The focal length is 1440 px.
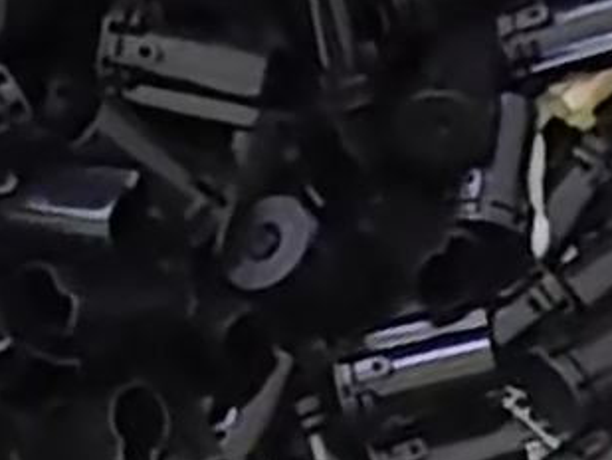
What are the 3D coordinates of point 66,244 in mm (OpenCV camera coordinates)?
(-49, 3, 297)

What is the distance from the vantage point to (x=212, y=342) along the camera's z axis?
29.7cm

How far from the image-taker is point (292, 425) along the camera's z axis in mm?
318

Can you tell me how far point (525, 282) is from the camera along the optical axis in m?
0.329

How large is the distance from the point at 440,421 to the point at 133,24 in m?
0.111

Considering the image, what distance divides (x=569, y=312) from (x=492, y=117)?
48 millimetres

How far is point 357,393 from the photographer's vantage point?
31.0 cm

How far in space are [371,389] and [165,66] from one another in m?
0.081

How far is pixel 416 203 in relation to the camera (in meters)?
0.325

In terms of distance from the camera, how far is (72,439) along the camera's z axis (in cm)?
28.6

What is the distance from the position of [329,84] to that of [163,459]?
0.095 meters

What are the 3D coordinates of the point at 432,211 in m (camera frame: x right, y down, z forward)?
(0.029, -0.004, 0.325)

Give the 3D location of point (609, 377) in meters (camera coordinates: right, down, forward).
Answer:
(0.068, 0.033, 0.318)

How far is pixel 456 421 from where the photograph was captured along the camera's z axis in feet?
1.068

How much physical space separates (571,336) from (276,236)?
0.072 m

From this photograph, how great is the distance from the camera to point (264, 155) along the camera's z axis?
0.321 metres

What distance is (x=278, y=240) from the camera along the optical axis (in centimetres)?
30.4

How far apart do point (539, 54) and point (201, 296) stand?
99 millimetres
